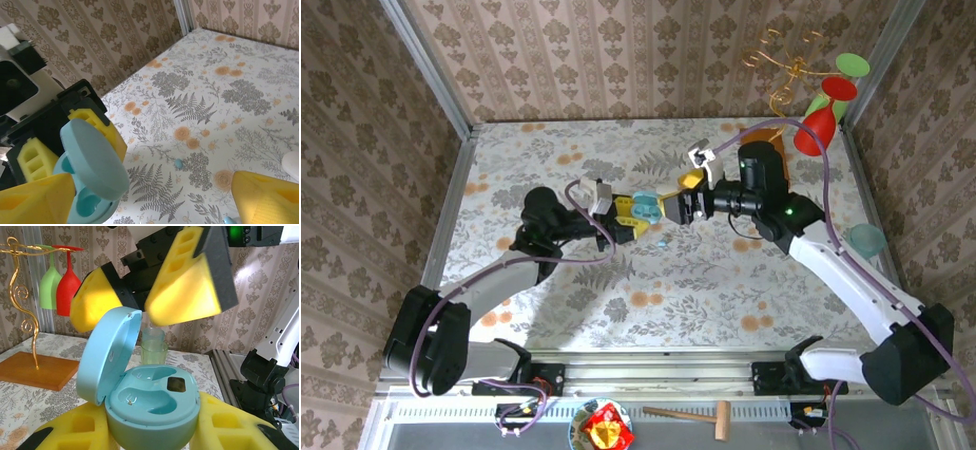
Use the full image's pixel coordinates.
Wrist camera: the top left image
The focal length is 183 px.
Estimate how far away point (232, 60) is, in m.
0.557
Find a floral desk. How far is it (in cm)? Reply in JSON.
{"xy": [242, 93], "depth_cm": 46.3}
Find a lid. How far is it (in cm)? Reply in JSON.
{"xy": [93, 159], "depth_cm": 9.4}
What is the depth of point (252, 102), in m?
0.436
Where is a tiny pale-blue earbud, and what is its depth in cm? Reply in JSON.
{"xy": [178, 163], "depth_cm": 39.8}
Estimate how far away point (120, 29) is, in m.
0.689
